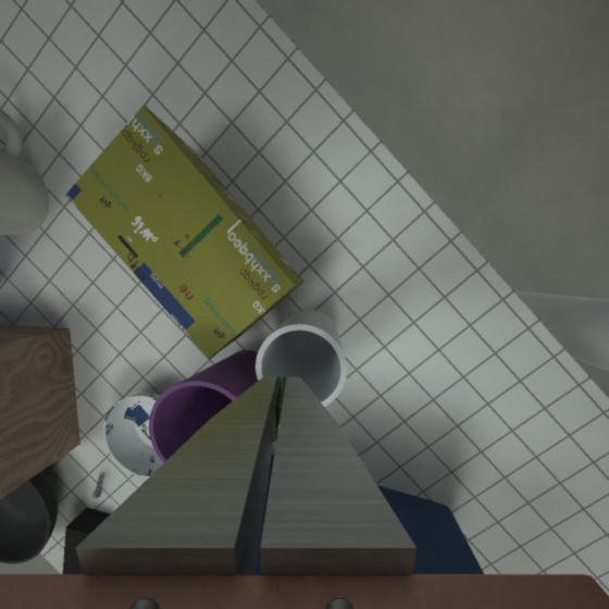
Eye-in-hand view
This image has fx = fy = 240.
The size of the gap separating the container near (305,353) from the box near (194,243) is 0.6 in.
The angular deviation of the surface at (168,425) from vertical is 6 degrees.
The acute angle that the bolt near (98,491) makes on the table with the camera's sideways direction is 70 degrees.
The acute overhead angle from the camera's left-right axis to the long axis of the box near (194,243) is 50 degrees.
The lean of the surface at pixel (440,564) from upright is 0 degrees.
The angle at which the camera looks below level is 81 degrees.
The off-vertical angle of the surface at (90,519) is 0 degrees.
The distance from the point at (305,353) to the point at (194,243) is 5.4 in.
